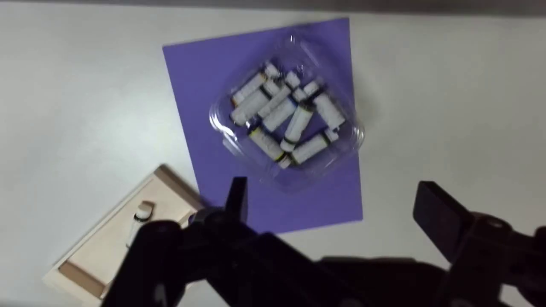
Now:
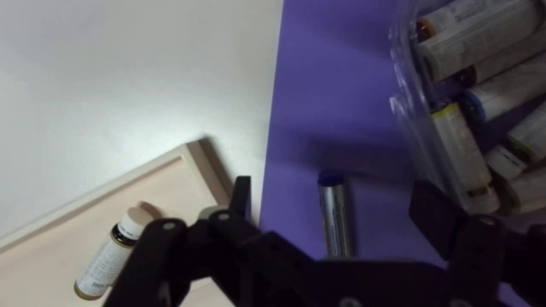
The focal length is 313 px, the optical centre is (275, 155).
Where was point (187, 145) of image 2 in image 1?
[153, 173]
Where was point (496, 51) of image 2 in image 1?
[263, 104]
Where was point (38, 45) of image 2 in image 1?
[66, 145]
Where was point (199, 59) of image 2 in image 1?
[145, 131]
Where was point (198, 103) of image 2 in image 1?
[152, 150]
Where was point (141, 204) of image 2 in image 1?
[143, 202]
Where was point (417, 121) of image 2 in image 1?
[247, 135]
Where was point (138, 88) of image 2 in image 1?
[122, 152]
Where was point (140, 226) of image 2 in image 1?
[146, 212]
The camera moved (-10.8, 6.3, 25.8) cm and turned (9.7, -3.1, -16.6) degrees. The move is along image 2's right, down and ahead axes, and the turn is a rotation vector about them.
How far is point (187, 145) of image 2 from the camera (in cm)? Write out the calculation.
In image 1: (153, 173)
Lens distortion: small
With the camera's turn undone = (153, 173) rotated by (-9.7, 3.1, 16.6) degrees = (163, 192)
Shift in y = 192 - 145 = 47 px
Pixels from centre = 192 - 155 = 37 px
Depth = (focal length * move down - pixels from centre * move ahead) / shift = (313 * 6.3 - 37 * 25.8) / 47 = (1971.9 - 954.6) / 47 = 1017.3 / 47 = 21.6 cm
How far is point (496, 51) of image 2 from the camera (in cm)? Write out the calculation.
In image 1: (263, 104)
Lens distortion: small
With the camera's turn undone = (263, 104) rotated by (-9.7, 3.1, 16.6) degrees = (287, 158)
Shift in x = 287 - 496 = -209 px
Pixels from centre = 287 - 275 = 12 px
Depth = (focal length * move right - pixels from centre * move ahead) / shift = (313 * (-10.8) - 12 * 25.8) / (-209) = (-3380.4 - 309.6) / (-209) = -3690 / (-209) = 17.7 cm
